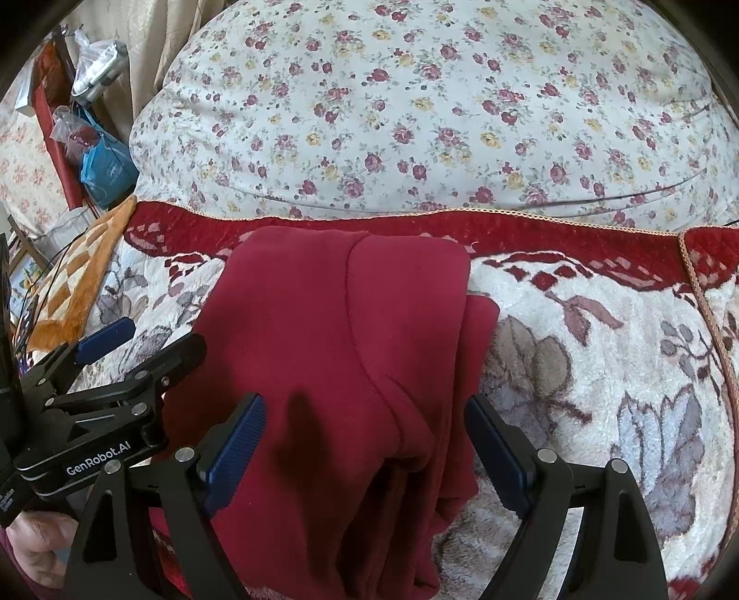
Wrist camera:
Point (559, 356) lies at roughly 17 centimetres from the camera.
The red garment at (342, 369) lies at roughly 14 centimetres from the camera.
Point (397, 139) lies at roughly 34 centimetres from the camera.
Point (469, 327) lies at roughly 16 centimetres from the camera.
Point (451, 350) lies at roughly 14 centimetres from the camera.
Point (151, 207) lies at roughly 45 centimetres from the camera.
